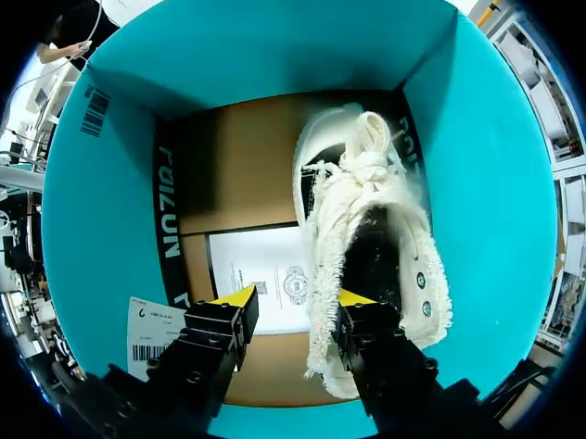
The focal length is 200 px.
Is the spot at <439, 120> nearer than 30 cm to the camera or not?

yes

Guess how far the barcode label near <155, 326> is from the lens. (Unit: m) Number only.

0.118

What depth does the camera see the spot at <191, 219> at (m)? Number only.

0.186

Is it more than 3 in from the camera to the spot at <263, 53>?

yes

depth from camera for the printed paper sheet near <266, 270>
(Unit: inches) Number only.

7.2

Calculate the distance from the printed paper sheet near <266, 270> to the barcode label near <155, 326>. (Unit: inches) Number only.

4.7

